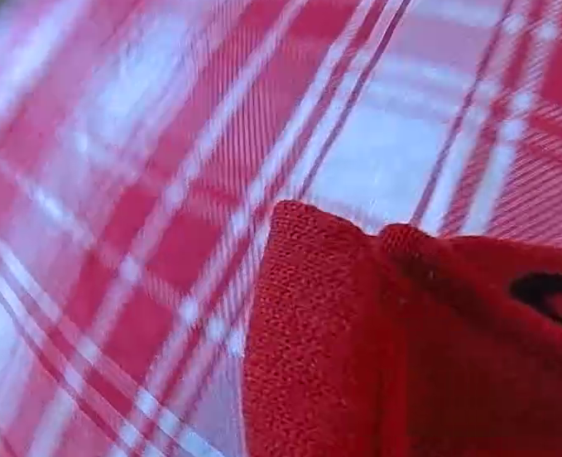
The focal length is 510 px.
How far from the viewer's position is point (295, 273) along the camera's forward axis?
0.352 ft

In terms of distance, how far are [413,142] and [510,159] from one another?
37mm

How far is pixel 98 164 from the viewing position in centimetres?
27.0

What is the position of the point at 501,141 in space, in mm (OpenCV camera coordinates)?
(76, -33, 166)

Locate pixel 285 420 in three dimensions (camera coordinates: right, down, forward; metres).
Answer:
(0.001, 0.035, 0.088)

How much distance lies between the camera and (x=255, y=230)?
19.7 centimetres

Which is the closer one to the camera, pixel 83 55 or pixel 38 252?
pixel 38 252

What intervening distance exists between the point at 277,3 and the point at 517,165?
16.8cm

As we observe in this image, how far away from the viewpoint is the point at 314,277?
105 millimetres

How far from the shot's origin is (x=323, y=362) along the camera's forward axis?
9.3 centimetres

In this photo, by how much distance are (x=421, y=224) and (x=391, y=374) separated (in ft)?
0.27

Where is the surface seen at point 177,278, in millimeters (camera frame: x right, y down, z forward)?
(-43, 20, 205)

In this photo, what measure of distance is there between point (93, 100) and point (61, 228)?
0.09 m

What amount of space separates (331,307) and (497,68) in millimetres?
135

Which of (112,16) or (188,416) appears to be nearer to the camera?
(188,416)

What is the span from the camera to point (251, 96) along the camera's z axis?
23.6 cm

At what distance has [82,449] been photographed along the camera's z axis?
0.617 feet

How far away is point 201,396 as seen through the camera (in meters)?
0.17

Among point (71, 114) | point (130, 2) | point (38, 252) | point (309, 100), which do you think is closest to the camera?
point (309, 100)

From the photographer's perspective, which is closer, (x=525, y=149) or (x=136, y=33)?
(x=525, y=149)

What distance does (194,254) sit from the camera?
20.7cm

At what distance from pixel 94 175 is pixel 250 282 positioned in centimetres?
13.1

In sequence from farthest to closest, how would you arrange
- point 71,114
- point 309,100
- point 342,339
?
point 71,114, point 309,100, point 342,339
